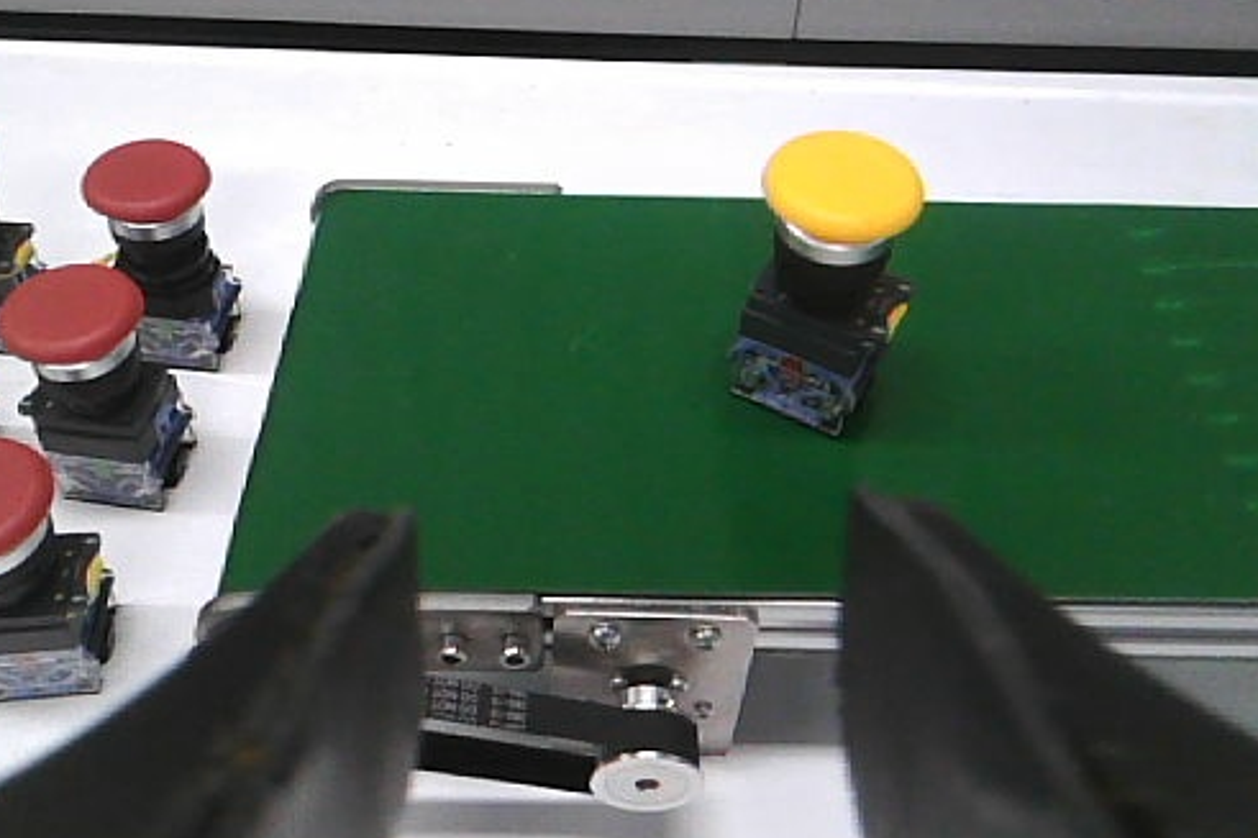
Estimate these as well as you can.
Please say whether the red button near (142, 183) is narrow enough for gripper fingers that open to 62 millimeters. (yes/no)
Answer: yes
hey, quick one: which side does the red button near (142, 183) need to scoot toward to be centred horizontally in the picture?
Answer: right
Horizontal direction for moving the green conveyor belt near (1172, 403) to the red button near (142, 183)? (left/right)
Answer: left
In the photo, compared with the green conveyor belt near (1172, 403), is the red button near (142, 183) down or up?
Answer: up
